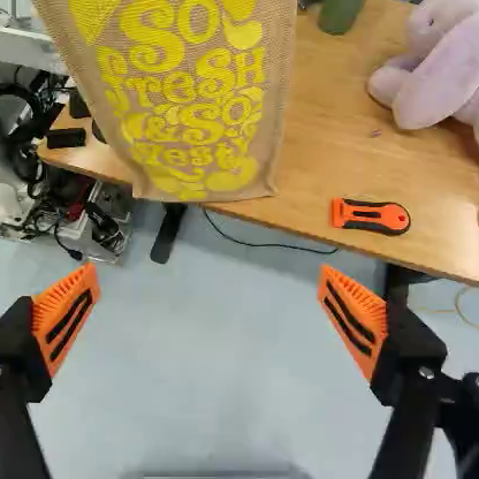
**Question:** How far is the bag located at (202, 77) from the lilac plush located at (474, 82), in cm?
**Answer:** 39.1 cm.

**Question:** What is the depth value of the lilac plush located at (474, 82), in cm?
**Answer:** 36.3 cm.

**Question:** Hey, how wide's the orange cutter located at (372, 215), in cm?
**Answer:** 4.2 cm.

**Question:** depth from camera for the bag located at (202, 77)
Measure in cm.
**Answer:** 25.4 cm.

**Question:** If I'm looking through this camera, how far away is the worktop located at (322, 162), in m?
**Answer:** 0.451 m.

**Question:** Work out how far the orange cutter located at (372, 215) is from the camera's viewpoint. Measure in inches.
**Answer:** 15.7 in.

